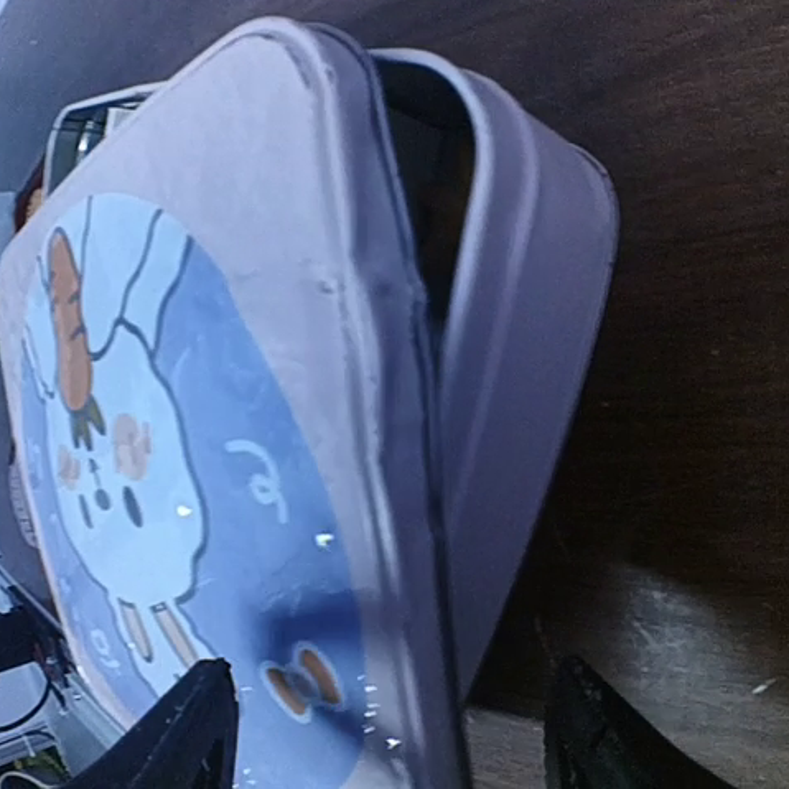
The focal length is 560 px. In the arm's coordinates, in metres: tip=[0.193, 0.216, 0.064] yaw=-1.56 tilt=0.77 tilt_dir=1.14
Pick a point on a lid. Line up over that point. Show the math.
Lid: at (214, 345)
Where the gripper would land: (387, 689)
Offset right in the picture: about -0.022 m
Offset up in the picture: about 0.062 m
Picture right, in the arm's axes = (cos(yaw), sin(yaw)) = (cos(-1.56), sin(-1.56)) = (0.011, -1.000)
Picture up, in the arm's axes = (-sin(yaw), cos(yaw)) = (1.000, 0.011)
Move = offset right * picture right + offset up * picture up = -0.022 * (0.011, -1.000) + 0.062 * (1.000, 0.011) = (0.062, 0.023) m
Target = tip + move = (0.193, 0.216) + (0.062, 0.023) = (0.255, 0.239) m
Length of the move = sqrt(0.062^2 + 0.023^2) = 0.066 m
Lined up before the move (within 0.02 m)? 0.066 >= 0.02, so no
